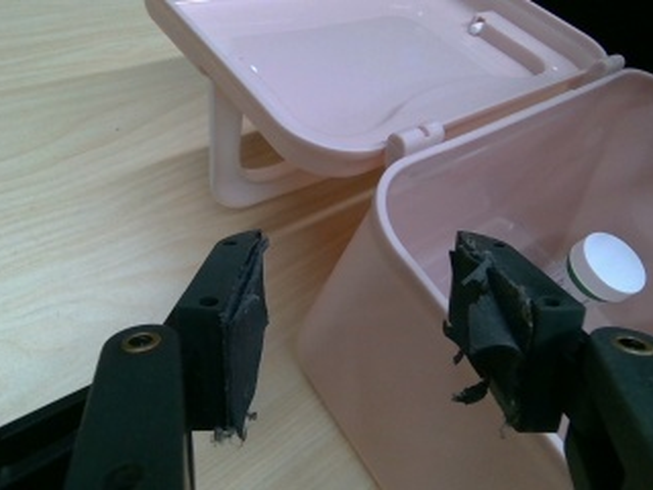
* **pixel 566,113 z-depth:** 22 cm
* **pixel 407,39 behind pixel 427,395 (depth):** 12 cm
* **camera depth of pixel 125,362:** 6 cm
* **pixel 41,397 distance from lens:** 19 cm
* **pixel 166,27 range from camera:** 20 cm
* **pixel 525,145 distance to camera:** 22 cm
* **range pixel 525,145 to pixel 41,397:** 25 cm
